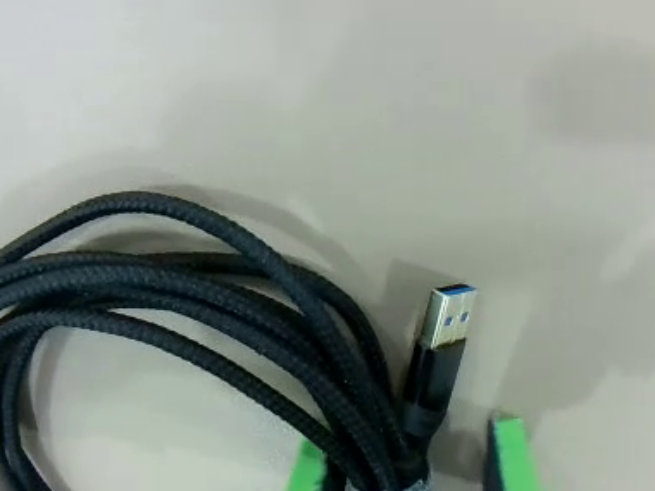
Determine whether the point at column 269, row 371 is positioned at a distance of less than 70 mm from the camera. Reply YES or NO. NO
How much more remote from the camera is the point at column 157, row 469 than the point at column 128, row 118 (millimetres)? A rough figure will do. around 30 mm
The point at column 245, row 469 is how far from the camera (millimetres)? A rough figure will do. around 151 mm
What's the z-distance of the point at column 69, row 484 from the camera (millimetres)? A rough figure will do. around 160 mm
At what distance from the camera does the point at column 278, row 164 appear (millimetres)? A rough figure will do. around 125 mm
Is the gap between the camera and the point at column 481, row 238 smaller than 57 mm? Reply YES or NO. NO
